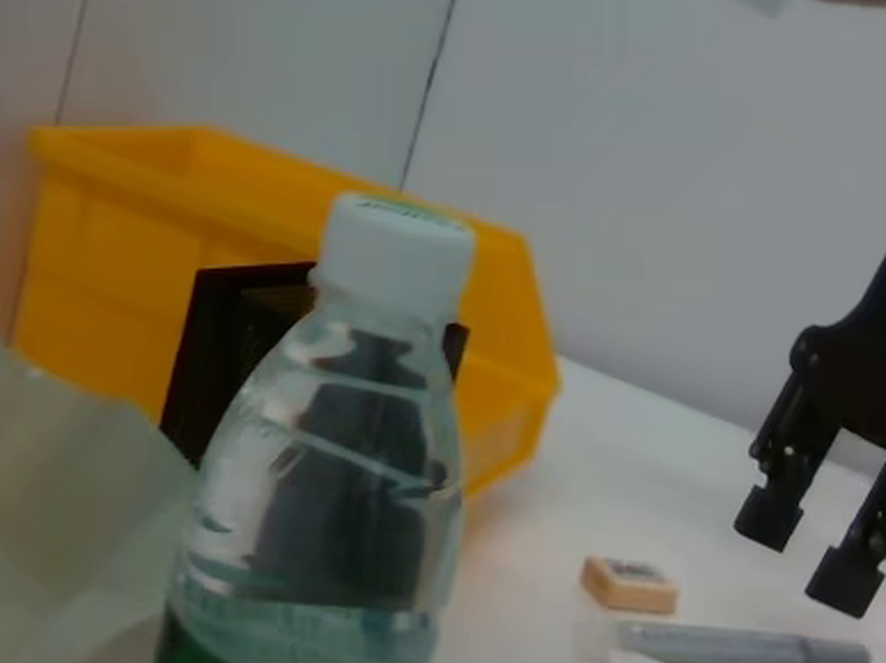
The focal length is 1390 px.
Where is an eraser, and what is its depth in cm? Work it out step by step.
Pixel: (625, 583)
Edges: (579, 580), (679, 595)
Size in pixels = √((679 - 579)² + (595 - 580)²) = 101 px
True size ≈ 3.9 cm
Distance = focal length · true size / size in pixels = 1390 · 3.9 / 101 = 53.7 cm
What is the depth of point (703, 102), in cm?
91.1
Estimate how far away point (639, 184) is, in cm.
93.2
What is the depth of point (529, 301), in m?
0.627
